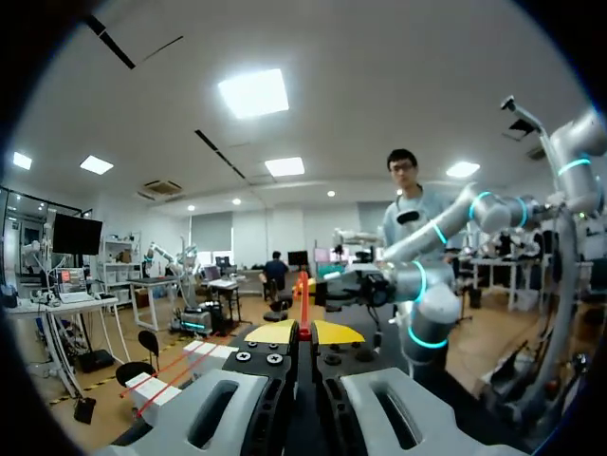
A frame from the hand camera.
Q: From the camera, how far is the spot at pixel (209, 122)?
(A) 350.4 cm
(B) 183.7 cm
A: (B)
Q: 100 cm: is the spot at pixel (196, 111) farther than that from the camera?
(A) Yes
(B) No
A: (A)
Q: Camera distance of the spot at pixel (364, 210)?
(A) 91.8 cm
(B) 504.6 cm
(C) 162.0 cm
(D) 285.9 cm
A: (B)
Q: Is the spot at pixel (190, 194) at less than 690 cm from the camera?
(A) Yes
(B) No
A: (A)
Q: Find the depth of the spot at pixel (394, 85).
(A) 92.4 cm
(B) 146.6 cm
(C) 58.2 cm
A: (B)
